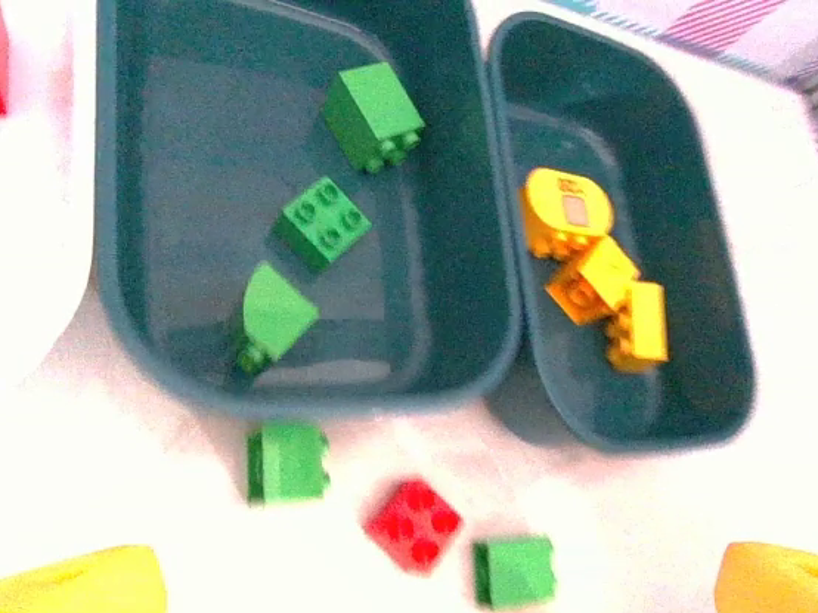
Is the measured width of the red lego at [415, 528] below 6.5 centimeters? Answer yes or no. Yes.
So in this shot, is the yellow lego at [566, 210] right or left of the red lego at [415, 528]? Right.
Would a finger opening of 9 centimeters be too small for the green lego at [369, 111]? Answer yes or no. No.
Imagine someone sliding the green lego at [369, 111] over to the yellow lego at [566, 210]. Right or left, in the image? Right.
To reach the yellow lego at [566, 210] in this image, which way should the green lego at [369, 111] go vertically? Down.
